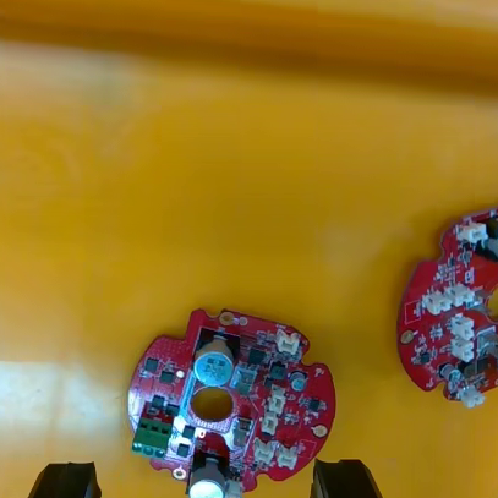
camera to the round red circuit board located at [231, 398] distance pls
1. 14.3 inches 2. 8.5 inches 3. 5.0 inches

2.

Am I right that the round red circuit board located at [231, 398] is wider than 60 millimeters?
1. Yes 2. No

1.

